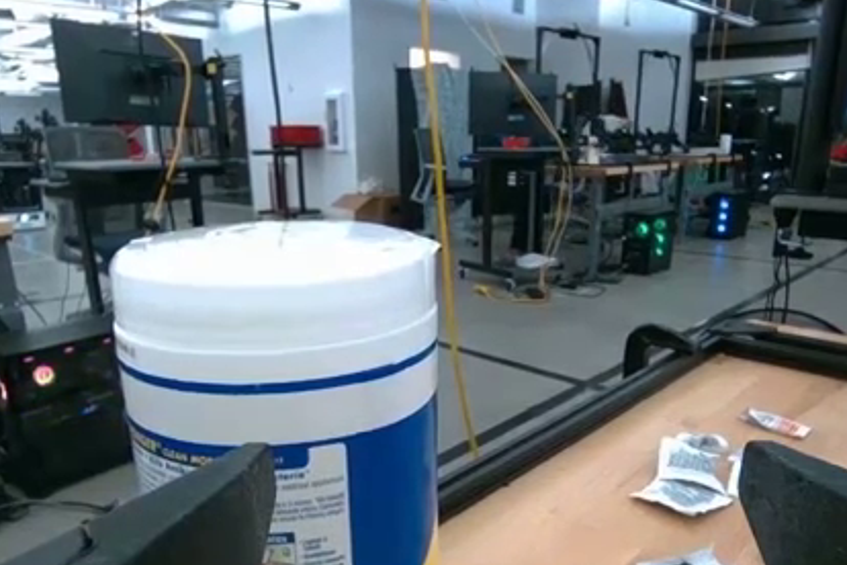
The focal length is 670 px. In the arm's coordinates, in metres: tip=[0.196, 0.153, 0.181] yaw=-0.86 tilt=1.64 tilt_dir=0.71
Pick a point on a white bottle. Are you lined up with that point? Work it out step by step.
White bottle: at (285, 424)
Where the gripper would land if lowered straight down: below the picture
Offset right in the picture ≈ -0.055 m
Offset up in the picture ≈ 0.071 m
Picture right, in the arm's axes = (cos(yaw), sin(yaw)) = (cos(-0.86), sin(-0.86)) = (0.652, -0.758)
Picture up, in the arm's axes = (-sin(yaw), cos(yaw)) = (0.758, 0.652)
Move = offset right × picture right + offset up × picture up = -0.055 × (0.652, -0.758) + 0.071 × (0.758, 0.652) = (0.018, 0.088) m
Target = tip + move = (0.196, 0.153) + (0.018, 0.088) = (0.214, 0.241) m
Distance to move = √(0.018² + 0.088²) = 0.090 m
Lined up (within 0.02 m)? 0.090 ≥ 0.02, so no
